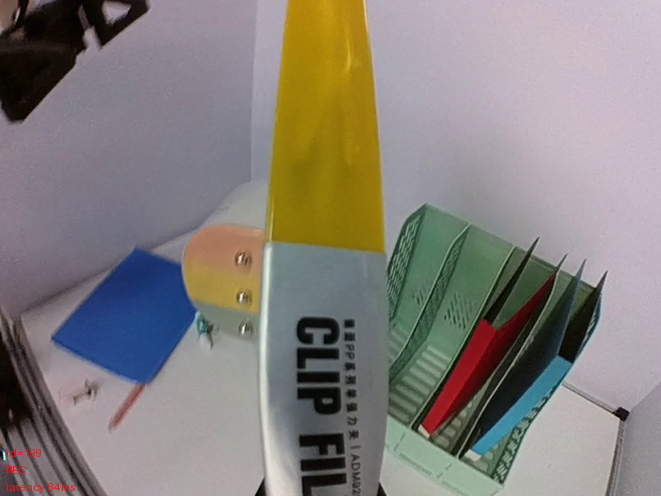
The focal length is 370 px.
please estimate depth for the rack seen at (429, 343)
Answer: roughly 70 cm
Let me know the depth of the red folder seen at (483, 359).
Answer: roughly 35 cm
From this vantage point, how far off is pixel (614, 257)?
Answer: roughly 51 cm
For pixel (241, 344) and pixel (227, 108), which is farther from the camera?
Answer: pixel (227, 108)
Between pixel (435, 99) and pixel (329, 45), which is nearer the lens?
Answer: pixel (329, 45)
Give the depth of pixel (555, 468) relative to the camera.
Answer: roughly 48 cm
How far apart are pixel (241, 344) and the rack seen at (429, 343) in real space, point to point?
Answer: roughly 36 cm
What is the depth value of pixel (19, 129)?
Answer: roughly 47 cm
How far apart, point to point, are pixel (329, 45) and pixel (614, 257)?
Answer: roughly 66 cm
